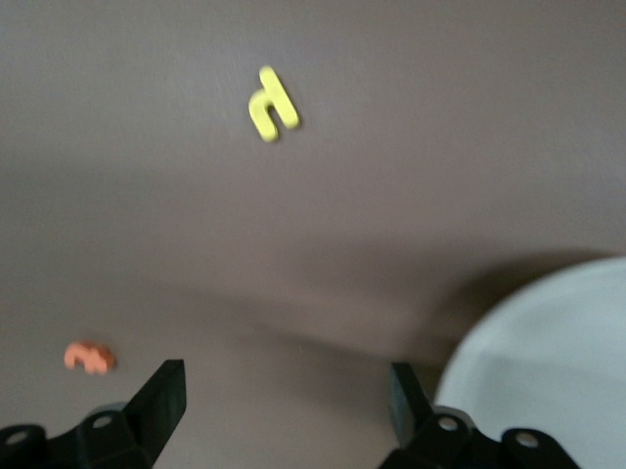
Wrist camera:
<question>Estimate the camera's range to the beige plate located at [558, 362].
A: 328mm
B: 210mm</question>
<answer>B</answer>
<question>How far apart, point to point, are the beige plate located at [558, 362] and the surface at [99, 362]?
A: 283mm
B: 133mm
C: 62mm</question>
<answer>A</answer>
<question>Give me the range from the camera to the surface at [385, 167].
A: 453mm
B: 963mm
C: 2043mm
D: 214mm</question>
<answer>D</answer>
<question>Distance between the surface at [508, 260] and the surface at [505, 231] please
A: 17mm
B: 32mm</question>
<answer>A</answer>
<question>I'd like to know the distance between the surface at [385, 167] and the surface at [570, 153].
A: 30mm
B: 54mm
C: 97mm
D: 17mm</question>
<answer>C</answer>
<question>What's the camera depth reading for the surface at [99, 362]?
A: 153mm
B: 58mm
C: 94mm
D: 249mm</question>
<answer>D</answer>
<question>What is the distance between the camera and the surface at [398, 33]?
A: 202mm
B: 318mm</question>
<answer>A</answer>
